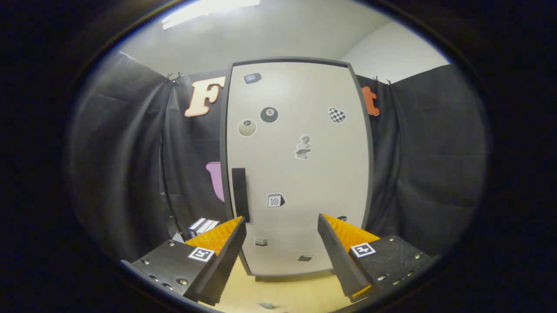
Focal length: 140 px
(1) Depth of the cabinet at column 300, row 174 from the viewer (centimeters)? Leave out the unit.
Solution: 33.4
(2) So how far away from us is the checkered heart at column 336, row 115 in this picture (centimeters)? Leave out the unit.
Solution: 33.3
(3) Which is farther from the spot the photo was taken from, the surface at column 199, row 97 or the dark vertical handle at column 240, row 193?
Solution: surface at column 199, row 97
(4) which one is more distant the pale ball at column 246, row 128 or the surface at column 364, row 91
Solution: surface at column 364, row 91
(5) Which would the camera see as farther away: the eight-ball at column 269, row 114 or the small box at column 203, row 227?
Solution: small box
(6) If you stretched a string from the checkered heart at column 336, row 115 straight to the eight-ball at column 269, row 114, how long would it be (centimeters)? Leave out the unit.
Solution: 17.2
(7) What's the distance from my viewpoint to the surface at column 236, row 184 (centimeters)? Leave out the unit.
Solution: 31.9
